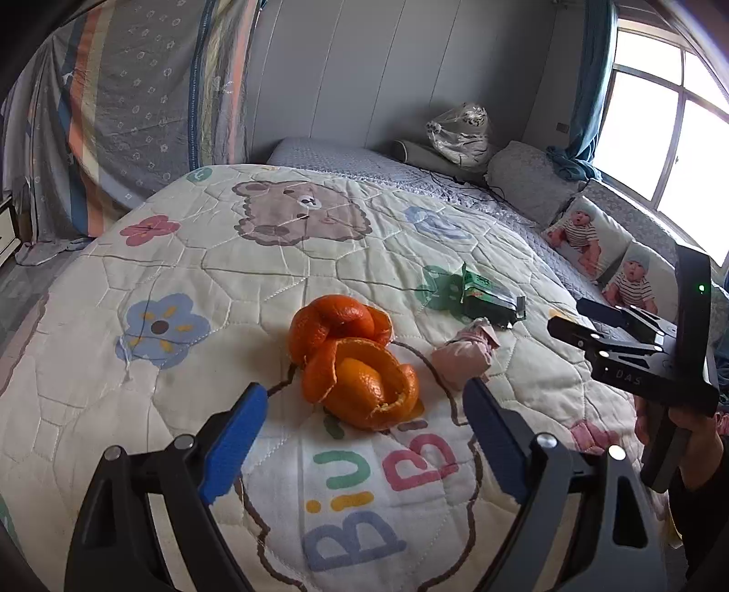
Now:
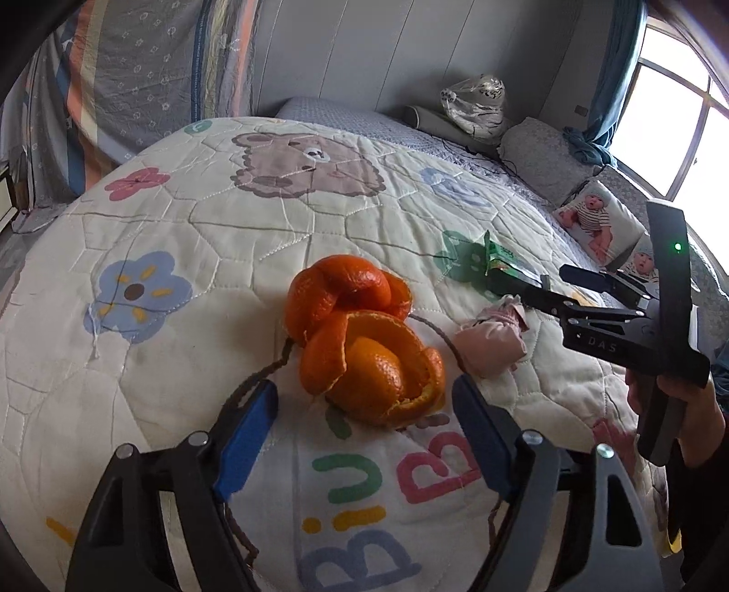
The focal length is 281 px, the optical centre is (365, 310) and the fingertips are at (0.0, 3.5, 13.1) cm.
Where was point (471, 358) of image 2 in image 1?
[445, 374]
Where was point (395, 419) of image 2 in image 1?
[377, 421]
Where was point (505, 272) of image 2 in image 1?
[479, 298]
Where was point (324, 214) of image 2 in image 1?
[317, 259]
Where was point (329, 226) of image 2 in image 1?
[322, 269]
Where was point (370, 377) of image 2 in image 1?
[355, 387]
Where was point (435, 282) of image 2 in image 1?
[415, 313]
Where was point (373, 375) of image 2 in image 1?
[357, 386]
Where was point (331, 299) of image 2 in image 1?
[324, 330]
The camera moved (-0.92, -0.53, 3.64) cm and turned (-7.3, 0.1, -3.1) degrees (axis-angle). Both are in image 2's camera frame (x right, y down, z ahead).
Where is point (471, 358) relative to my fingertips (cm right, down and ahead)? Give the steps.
Match in image 1: (445, 374)
Lens distortion: too large to triangulate
Estimated depth ≈ 15.9 cm
Right of the camera ≈ 6.4 cm
Down from the camera ≈ 2.9 cm
From the fingertips = (right, down, depth) - fingertips = (6.4, 2.9, 15.9) - (0.0, 3.5, 13.1) = (6.4, -0.6, 2.8) cm
Would closing now pinch that exact spot? no
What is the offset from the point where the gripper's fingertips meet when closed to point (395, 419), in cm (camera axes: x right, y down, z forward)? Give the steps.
Match in image 1: (377, 421)
Lens distortion: small
Without the rotation = (377, 421) rotated by (7.3, -0.1, 3.1) degrees = (371, 382)
Disparity in y = 382 - 419 = -37 px
Pixels from centre = 382 - 310 = 72 px
Depth = (focal length * move down - pixels from centre * move ahead) / disparity = (281 * (-0.53) - 72 * 3.64) / (-37) = (-148.93 - 262.08) / (-37) = -411.01 / (-37) = 11.1 cm
Right of the camera ≈ 1.3 cm
Down from the camera ≈ 4.6 cm
From the fingertips = (right, down, depth) - fingertips = (1.3, 4.6, 11.1) - (0.0, 3.5, 13.1) = (1.3, 1.1, -2.0) cm
Would closing now pinch that exact spot? yes
